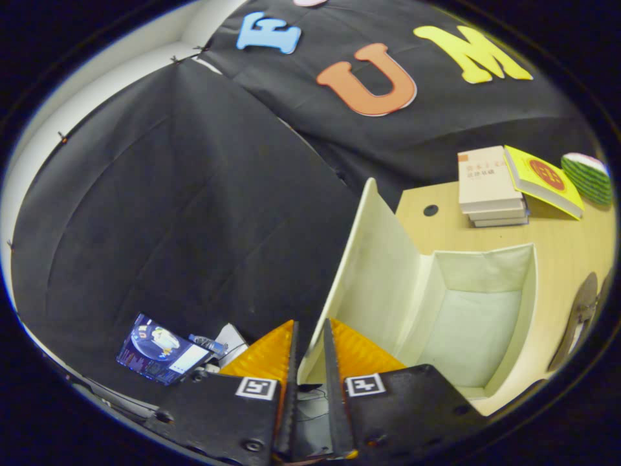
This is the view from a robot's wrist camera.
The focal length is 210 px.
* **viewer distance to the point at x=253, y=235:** 88.2 centimeters
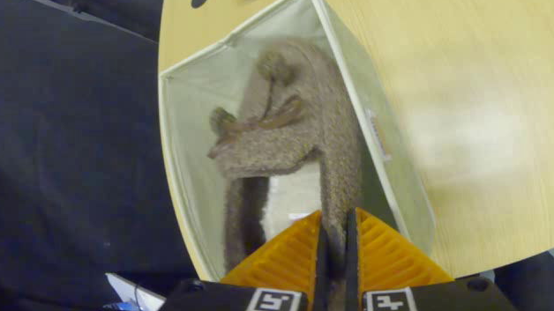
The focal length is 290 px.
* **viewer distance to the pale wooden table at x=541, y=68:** 21.2 centimeters
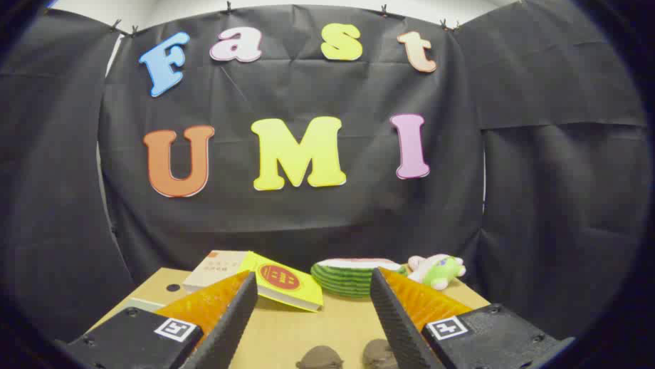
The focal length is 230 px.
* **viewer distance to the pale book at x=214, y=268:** 64.0 centimeters
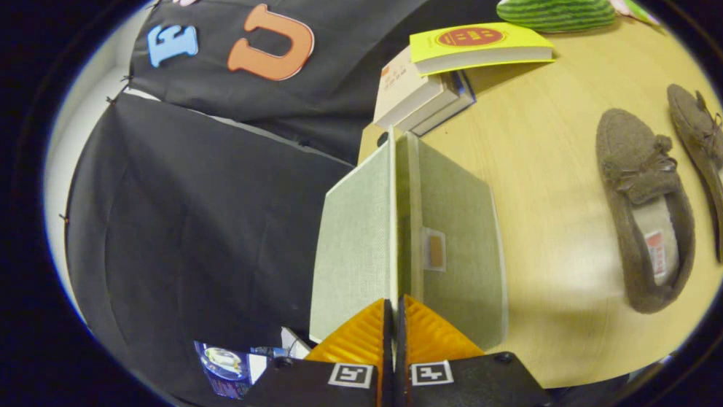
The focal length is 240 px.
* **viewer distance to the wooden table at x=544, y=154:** 25.4 centimeters
